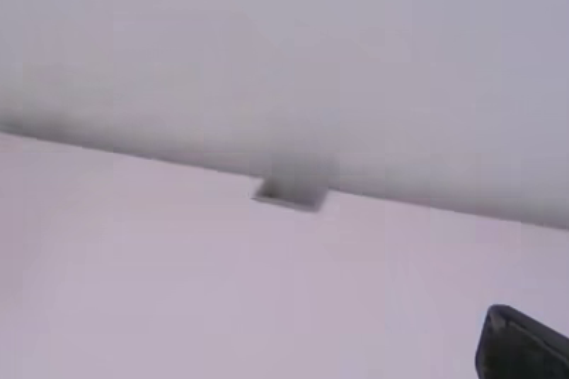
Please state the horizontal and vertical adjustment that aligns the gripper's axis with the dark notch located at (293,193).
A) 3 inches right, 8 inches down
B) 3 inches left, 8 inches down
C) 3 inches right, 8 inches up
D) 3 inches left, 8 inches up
A
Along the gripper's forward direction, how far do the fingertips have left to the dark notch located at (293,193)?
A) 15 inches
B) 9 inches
A
